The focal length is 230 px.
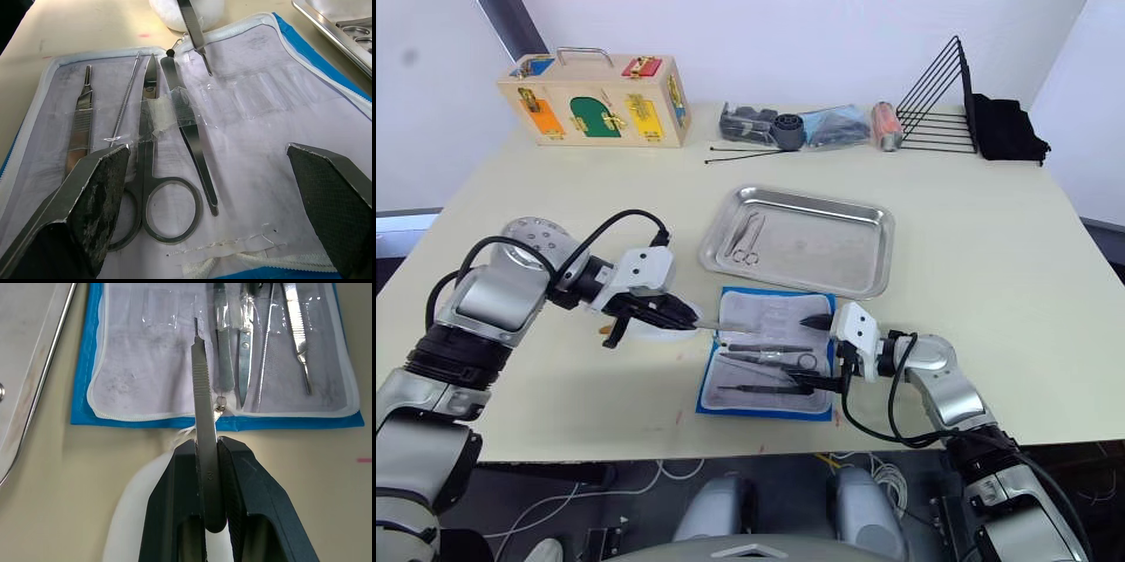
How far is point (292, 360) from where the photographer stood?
0.479 ft

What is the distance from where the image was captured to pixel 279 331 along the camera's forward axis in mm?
152

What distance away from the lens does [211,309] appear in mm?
156

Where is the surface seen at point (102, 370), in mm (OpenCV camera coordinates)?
(-52, -33, 143)

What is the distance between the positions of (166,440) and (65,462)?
6.1 cm

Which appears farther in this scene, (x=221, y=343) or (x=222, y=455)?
(x=221, y=343)

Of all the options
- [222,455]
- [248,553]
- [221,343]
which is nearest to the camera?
[248,553]

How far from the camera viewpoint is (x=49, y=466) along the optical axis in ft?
0.436

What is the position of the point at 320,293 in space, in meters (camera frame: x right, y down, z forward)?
(0.096, -0.092, 0.159)

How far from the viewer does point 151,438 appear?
135 mm

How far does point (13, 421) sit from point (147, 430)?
0.277 ft

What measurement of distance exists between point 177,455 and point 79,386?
0.093 meters

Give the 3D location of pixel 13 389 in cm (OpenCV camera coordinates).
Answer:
(-11.1, -2.2, 14.5)

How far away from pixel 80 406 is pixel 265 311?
13.7 cm

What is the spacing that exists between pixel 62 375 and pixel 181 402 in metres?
0.081

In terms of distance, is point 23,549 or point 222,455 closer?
point 222,455

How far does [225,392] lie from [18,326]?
0.154 meters

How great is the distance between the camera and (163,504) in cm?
6.3

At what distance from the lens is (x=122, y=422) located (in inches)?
5.26

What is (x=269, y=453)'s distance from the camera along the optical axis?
135 millimetres

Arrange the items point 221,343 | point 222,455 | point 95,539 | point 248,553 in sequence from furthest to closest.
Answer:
point 221,343 → point 95,539 → point 222,455 → point 248,553

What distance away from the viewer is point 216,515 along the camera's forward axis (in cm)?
7.9

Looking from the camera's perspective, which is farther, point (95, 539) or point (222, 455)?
point (95, 539)
